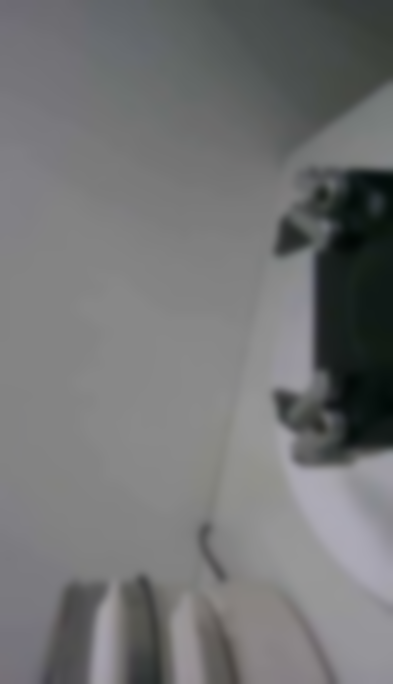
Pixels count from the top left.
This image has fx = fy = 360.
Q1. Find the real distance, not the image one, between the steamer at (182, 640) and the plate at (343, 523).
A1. About 15.2 centimeters apart.

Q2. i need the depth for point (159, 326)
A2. 53.5 centimeters from the camera.

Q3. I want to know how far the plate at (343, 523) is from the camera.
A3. Around 27.6 centimeters.

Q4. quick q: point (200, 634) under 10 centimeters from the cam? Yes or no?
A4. No

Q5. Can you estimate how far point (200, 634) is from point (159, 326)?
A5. About 36.4 centimeters, straight-line.

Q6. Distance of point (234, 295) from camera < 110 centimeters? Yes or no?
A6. Yes

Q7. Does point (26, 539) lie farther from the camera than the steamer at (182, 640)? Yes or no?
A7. Yes

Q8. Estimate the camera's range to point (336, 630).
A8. About 29.6 centimeters from the camera.

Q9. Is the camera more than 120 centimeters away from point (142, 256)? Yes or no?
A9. No

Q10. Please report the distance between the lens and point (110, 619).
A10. 25.4 centimeters from the camera.

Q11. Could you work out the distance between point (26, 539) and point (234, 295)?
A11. About 50.4 centimeters apart.

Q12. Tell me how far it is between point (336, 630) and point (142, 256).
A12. That's roughly 46.4 centimeters.

